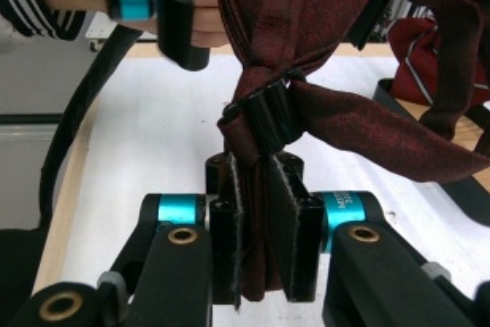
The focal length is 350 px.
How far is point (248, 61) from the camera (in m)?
0.102
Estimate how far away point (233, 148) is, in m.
0.096
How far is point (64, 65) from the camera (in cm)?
181.3
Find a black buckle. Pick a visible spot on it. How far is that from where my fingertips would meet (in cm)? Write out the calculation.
Where the fingertips would meet: at (243, 187), depth ≈ 11.2 cm
Black buckle: at (268, 108), depth ≈ 9.1 cm
Ahead = object depth - fingertip depth = 9.1 - 11.2 = -2.1 cm
Right of the fingertips ≈ 0.5 cm
Down from the fingertips ≈ -2.2 cm
Distance = sqrt(ahead^2 + right^2 + down^2) = sqrt((-2.1)^2 + 0.5^2 + (-2.2)^2) = 3.1 cm
